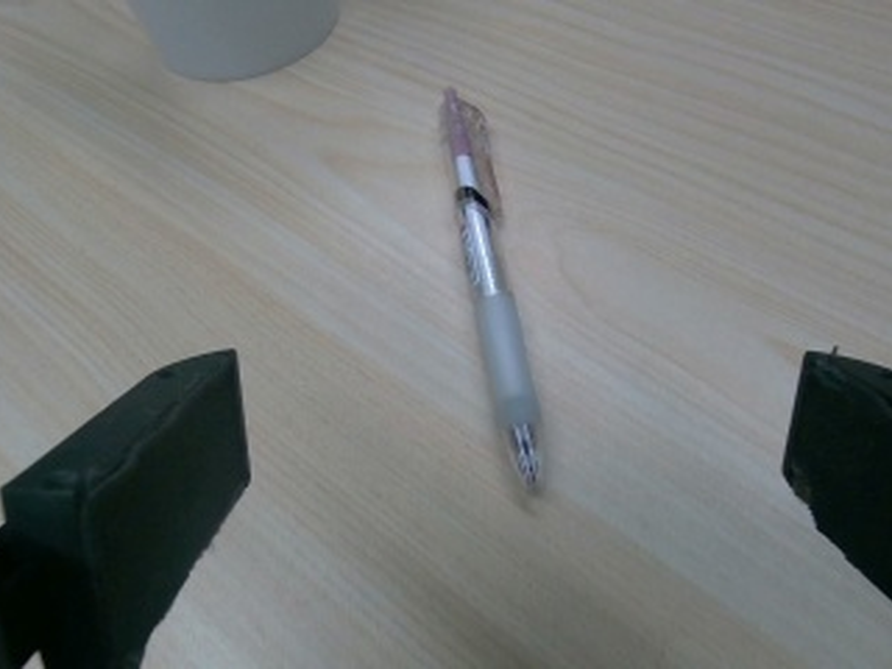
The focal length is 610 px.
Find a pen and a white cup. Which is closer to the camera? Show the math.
Pen: pixel (478, 196), depth ~ 19.0 cm
White cup: pixel (221, 40), depth ~ 23.2 cm
Depths: 19.0 < 23.2
Closer: pen
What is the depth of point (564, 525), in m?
0.147
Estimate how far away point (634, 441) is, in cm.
15.6
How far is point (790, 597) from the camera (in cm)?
13.5
